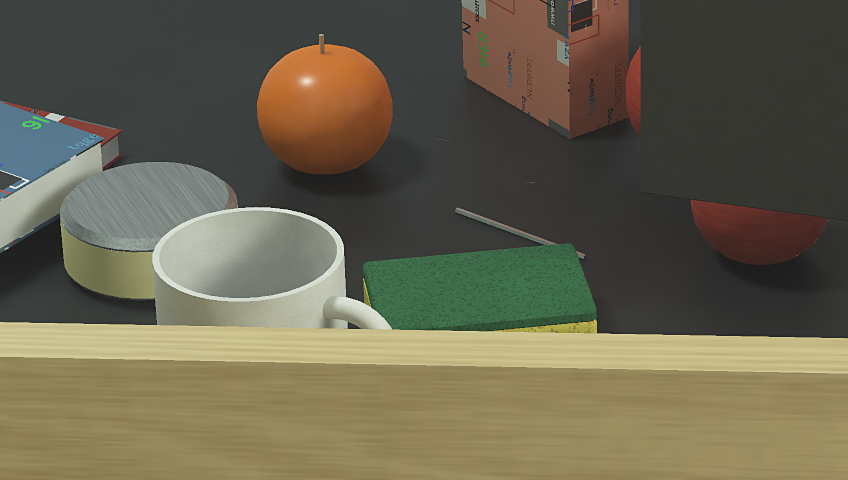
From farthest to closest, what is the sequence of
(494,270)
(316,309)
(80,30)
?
(80,30) → (494,270) → (316,309)

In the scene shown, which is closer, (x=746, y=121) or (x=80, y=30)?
(x=746, y=121)

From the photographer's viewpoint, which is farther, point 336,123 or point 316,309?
point 336,123

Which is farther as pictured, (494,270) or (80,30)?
(80,30)

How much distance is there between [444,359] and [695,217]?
66.6cm

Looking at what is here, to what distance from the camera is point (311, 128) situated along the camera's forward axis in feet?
5.812

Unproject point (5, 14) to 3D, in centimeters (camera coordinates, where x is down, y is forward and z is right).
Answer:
(-12.4, 198.4, -23.1)

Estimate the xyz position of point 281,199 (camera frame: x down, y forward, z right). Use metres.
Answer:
(-0.020, 1.787, -0.071)

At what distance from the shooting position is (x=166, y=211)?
67.20 inches

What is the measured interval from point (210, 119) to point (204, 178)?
5.32 inches

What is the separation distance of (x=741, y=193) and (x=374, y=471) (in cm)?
55.4

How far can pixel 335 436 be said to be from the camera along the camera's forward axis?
1066 millimetres

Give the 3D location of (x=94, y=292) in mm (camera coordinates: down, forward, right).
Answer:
(25, 1703, -156)

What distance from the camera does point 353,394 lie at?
41.68 inches

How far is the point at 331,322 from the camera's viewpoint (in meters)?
1.569

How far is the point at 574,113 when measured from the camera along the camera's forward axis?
5.997ft

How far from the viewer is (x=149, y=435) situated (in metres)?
1.072

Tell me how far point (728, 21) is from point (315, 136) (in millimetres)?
288

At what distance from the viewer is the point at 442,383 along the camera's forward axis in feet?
3.458

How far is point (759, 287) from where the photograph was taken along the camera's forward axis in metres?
1.697

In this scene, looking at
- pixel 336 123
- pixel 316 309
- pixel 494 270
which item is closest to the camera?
pixel 316 309

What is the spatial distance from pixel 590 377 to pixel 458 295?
0.595m
